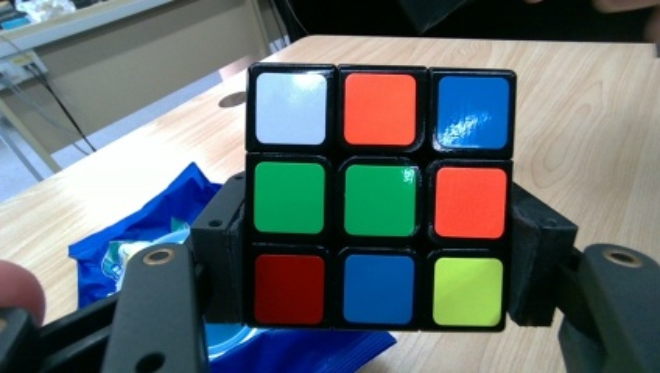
Does the scrambled six-colour plastic puzzle cube have a width larger than 32 millimeters? Return JSON. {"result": true}
What's the depth to the scrambled six-colour plastic puzzle cube in millimeters? Return JSON. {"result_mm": 79}
